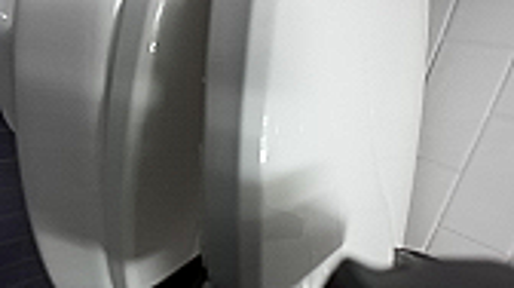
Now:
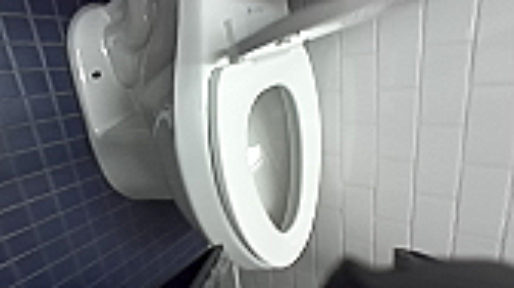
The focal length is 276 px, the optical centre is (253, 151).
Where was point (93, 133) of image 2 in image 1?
out of view
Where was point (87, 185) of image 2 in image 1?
out of view
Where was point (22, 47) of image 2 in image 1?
out of view
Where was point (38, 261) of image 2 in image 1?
out of view
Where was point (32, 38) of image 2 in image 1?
out of view
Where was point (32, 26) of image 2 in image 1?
out of view
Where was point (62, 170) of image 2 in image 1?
out of view
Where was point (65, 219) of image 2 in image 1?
out of view
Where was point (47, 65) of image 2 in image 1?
out of view
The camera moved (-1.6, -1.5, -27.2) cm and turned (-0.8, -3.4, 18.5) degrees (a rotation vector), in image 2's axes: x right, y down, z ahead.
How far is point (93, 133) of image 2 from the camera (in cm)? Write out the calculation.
Same point in image 1: out of view, so can't triangulate
Depth by eye ≈ 64.9 cm
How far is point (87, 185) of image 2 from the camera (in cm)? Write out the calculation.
Same point in image 1: out of view, so can't triangulate
Depth by eye ≈ 65.9 cm
